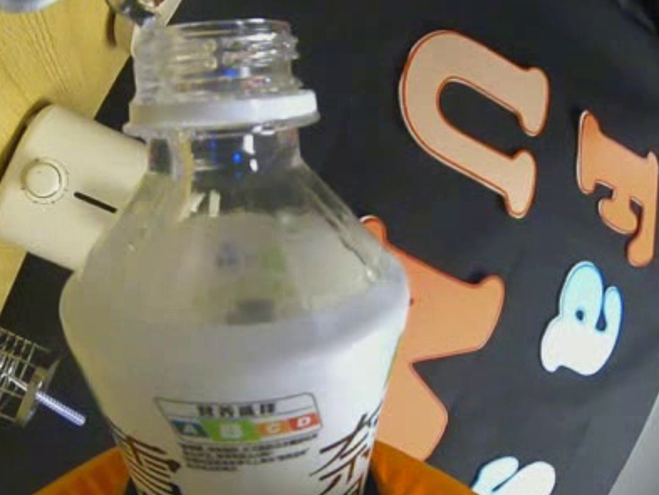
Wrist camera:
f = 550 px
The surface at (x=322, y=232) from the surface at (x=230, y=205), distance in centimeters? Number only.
1.5
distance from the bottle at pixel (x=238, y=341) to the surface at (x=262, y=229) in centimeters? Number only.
2.0
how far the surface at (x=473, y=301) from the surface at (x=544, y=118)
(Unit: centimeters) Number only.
40.1
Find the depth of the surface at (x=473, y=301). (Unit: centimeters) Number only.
84.0
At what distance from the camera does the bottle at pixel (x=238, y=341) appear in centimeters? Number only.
7.2
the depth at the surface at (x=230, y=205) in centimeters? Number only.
8.2
